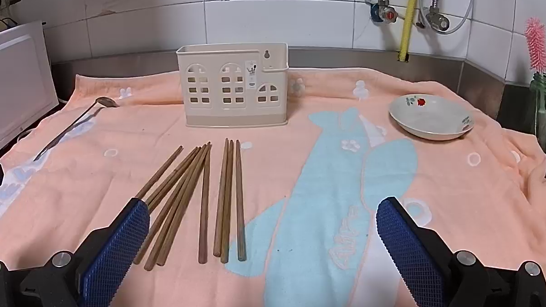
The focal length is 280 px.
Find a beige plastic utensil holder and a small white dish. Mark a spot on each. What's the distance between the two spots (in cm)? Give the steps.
Beige plastic utensil holder: pixel (234, 86), depth ≈ 47.9 cm
Small white dish: pixel (426, 117), depth ≈ 50.7 cm
Gap across the image ≈ 39.2 cm
Depth gap = 50.7 - 47.9 = 2.8 cm
Straight-line distance = sqrt(gap across the image^2 + depth gap^2) = sqrt(39.2^2 + 2.8^2) = 39.3 cm
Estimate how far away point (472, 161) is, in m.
0.364
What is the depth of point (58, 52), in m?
0.634
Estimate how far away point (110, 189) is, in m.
0.349
